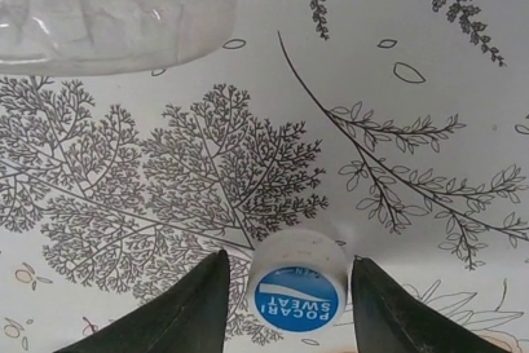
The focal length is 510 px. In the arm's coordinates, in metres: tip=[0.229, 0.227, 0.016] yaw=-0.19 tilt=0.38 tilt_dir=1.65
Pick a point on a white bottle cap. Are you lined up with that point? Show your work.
White bottle cap: pixel (299, 273)
Where the gripper would land: (288, 266)
Error right in the image: about 0.004 m
Error up in the image: about 0.005 m
Image right, in the arm's axes = (cos(yaw), sin(yaw)) = (cos(-0.19), sin(-0.19)) = (0.982, -0.189)
Image up, in the arm's axes = (-sin(yaw), cos(yaw)) = (0.189, 0.982)
Move = error right * image right + error up * image up = 0.004 * (0.982, -0.189) + 0.005 * (0.189, 0.982) = (0.005, 0.004) m
Target = tip + move = (0.229, 0.227) + (0.005, 0.004) = (0.234, 0.231) m
Distance to move = sqrt(0.005^2 + 0.004^2) = 0.006 m
Lined up (within 0.02 m)? 0.006 < 0.02, so yes
